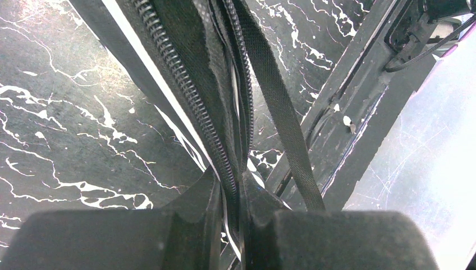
Suppose a coordinate system puts the zipper teeth seen at [151, 13] at a lower x than the black webbing strap seen at [248, 23]. Toward which image side, right or left, does x increase?
Right
If a gripper meant to grasp the leftmost of the zipper teeth seen at [151, 13] or the black webbing strap seen at [248, 23] in the image slipped onto the other one, which did it end up grasping?
The black webbing strap
